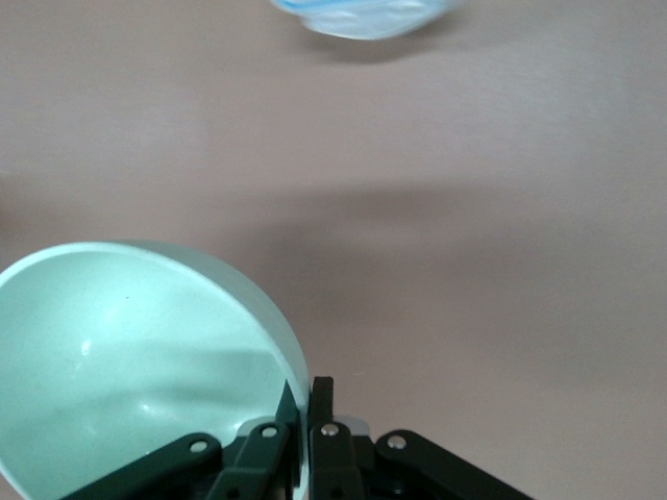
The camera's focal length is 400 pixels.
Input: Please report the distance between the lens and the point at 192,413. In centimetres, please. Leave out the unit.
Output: 20.1
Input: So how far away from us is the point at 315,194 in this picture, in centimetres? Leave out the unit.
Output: 34.7
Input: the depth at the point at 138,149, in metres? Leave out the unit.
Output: 0.387
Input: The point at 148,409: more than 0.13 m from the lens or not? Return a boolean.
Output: true
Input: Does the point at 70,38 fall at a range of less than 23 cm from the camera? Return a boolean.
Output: false
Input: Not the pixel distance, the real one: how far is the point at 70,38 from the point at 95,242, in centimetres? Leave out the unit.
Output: 35.6
